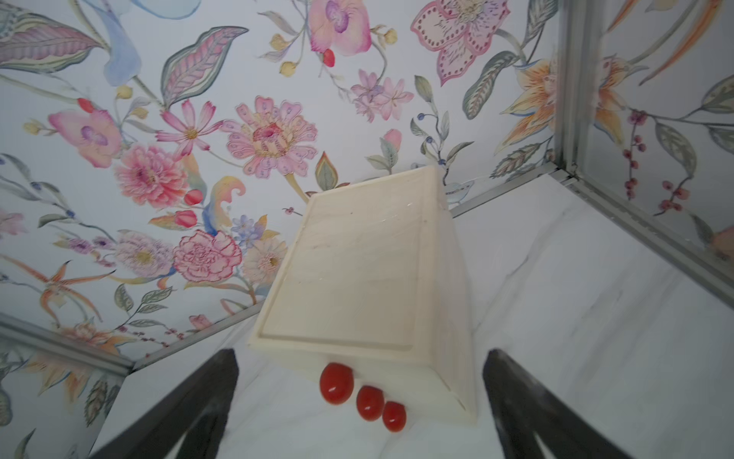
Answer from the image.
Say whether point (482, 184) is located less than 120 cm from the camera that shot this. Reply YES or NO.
YES
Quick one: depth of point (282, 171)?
about 47.4 cm
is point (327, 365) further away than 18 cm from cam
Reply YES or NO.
YES
